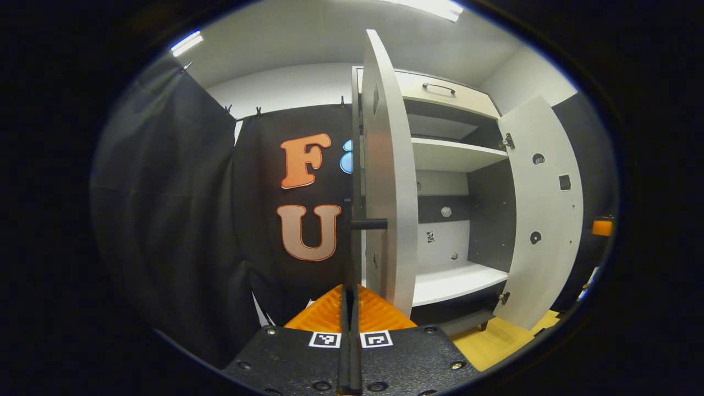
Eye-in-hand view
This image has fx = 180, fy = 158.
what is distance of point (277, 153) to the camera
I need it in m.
About 0.642 m.
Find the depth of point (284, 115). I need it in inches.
Around 25.2 in.
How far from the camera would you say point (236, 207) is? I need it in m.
Its depth is about 0.643 m.
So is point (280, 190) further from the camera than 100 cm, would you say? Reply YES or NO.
NO
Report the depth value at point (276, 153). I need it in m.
About 0.643 m from the camera.
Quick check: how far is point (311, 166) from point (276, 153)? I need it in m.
It's about 0.169 m.
